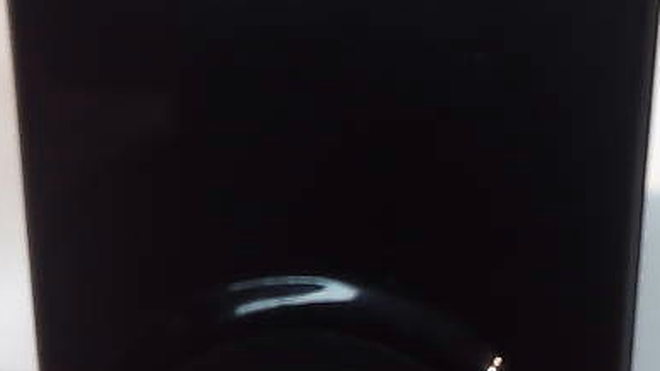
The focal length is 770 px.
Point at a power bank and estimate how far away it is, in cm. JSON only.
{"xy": [329, 182], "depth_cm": 8.6}
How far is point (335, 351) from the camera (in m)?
0.08
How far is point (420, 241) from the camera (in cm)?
8.7
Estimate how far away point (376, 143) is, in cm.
8.5
